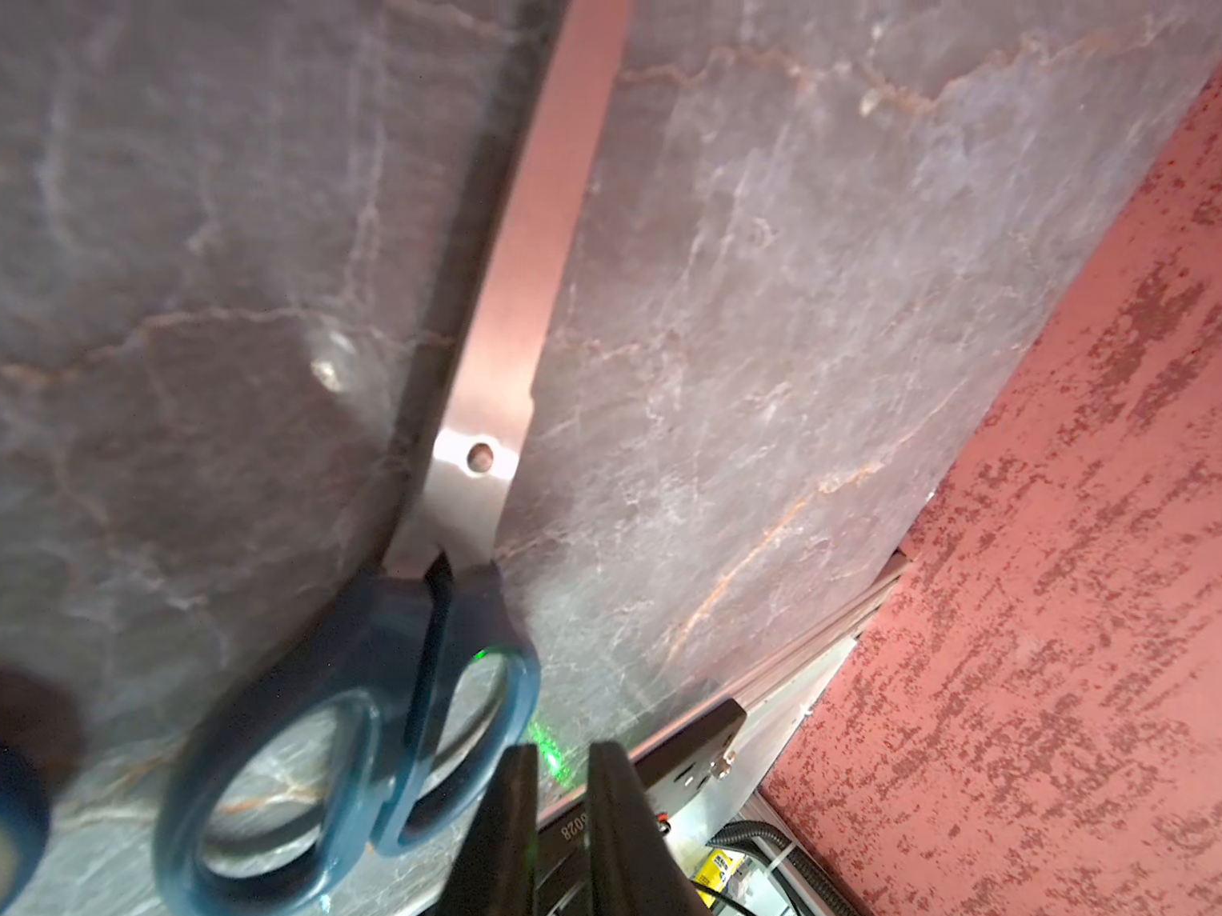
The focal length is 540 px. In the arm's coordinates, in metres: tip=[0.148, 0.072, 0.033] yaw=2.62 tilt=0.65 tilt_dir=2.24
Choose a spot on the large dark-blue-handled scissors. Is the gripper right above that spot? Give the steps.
Large dark-blue-handled scissors: pixel (418, 614)
Spot straight below the gripper: (494, 676)
Offset right in the picture ~ -0.012 m
Offset up in the picture ~ 0.033 m
Picture right, in the arm's axes = (cos(yaw), sin(yaw)) = (cos(2.62), sin(2.62)) = (-0.867, 0.498)
Picture up, in the arm's axes = (-sin(yaw), cos(yaw)) = (-0.498, -0.867)
Move = offset right * picture right + offset up * picture up = -0.012 * (-0.867, 0.498) + 0.033 * (-0.498, -0.867) = (-0.006, -0.035) m
Goal = tip + move = (0.148, 0.072) + (-0.006, -0.035) = (0.142, 0.037) m
Distance to move = sqrt((-0.006)**2 + (-0.035)**2) = 0.036 m
Lined up (within 0.02 m)? 0.036 >= 0.02, so no
